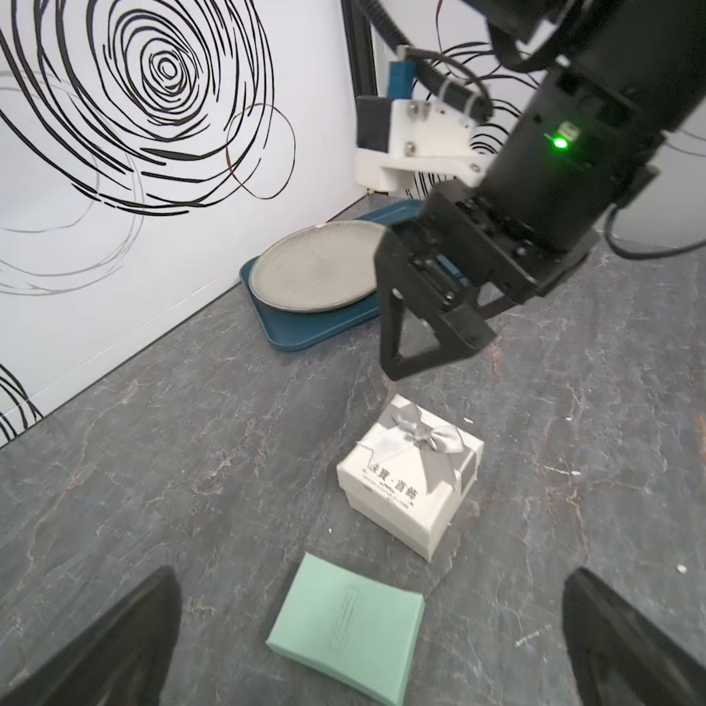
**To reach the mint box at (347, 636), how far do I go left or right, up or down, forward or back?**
left: 1.5 centimeters / down: 14.5 centimeters / forward: 7.0 centimeters

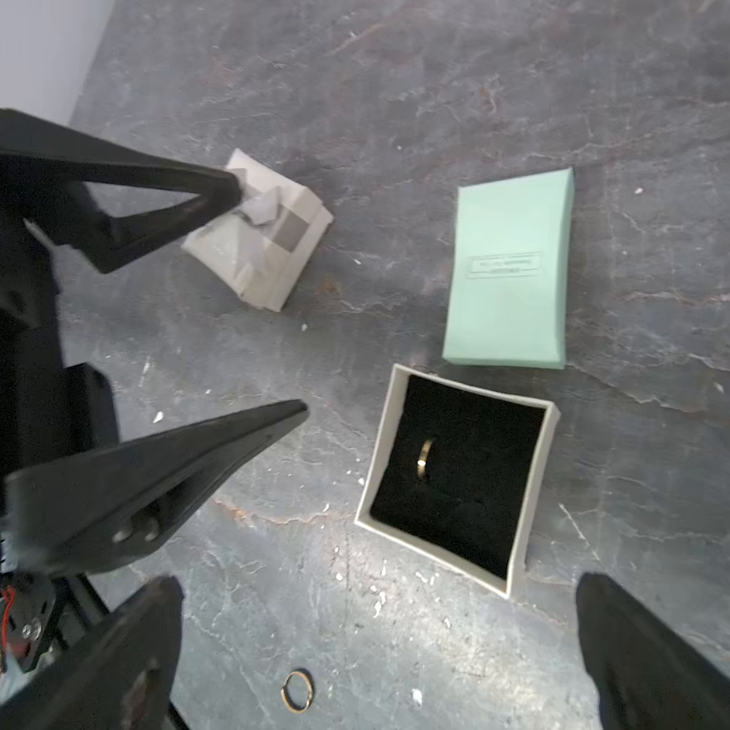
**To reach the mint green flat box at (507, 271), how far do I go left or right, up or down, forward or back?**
right: 5.4 centimeters / up: 4.1 centimeters / forward: 11.7 centimeters

